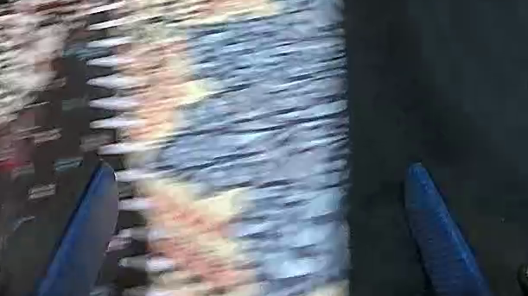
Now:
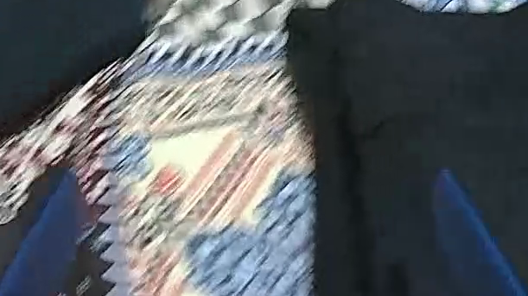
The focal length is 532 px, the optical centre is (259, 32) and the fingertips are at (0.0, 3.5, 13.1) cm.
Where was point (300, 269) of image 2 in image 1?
[327, 54]
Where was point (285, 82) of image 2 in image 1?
out of view
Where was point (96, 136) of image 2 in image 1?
out of view
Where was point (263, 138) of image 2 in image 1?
out of view
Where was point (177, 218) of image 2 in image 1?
[181, 14]
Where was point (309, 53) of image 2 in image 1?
out of view
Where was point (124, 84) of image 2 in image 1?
out of view
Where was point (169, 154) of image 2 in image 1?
out of view
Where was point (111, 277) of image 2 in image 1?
[106, 82]
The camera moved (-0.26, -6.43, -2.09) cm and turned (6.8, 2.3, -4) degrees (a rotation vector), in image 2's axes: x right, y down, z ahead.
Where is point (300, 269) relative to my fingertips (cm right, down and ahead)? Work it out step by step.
Same point in image 1: (327, 54)
Lens distortion: too large to triangulate
Depth by eye ≈ 18.9 cm
Right of the camera ≈ 1.5 cm
Down from the camera ≈ 9.1 cm
From the fingertips = (right, down, depth) − fingertips = (1.5, 9.1, 18.9) − (0.0, 3.5, 13.1) = (1.5, 5.6, 5.8) cm
Between the fingers? no
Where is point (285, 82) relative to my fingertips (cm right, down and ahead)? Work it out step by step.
Same point in image 1: out of view, so can't triangulate
Depth by eye ≈ 27.2 cm
Right of the camera = (x − centre x) × depth / focal length = (285 − 259) × 27.2 / 532 = 1.3 cm
Down from the camera = (y − centre y) × depth / focal length = (82 − 32) × 27.2 / 532 = 2.6 cm
From the fingertips = (right, down, depth) − fingertips = (1.3, 2.6, 27.2) − (0.0, 3.5, 13.1) = (1.3, -0.9, 14.1) cm
Between the fingers? no
